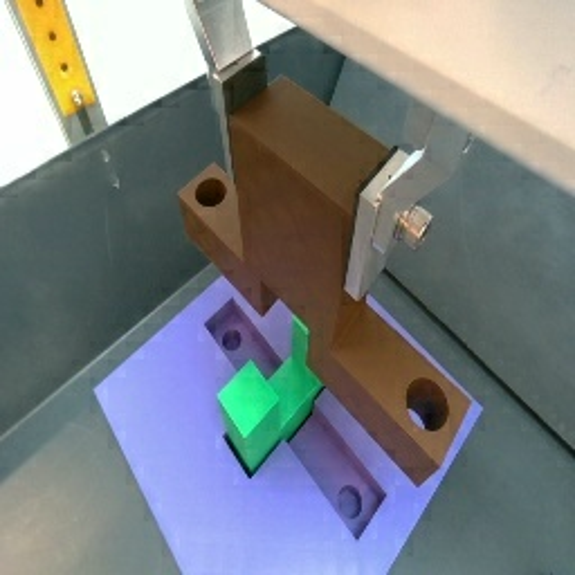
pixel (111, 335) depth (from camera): 14.4 inches.
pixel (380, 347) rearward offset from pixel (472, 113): 4.3 inches.
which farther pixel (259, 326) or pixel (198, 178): Pixel (259, 326).
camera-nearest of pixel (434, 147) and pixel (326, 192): Pixel (434, 147).
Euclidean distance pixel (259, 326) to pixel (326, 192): 8.3 inches.
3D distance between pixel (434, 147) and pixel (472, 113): 1.1 inches.
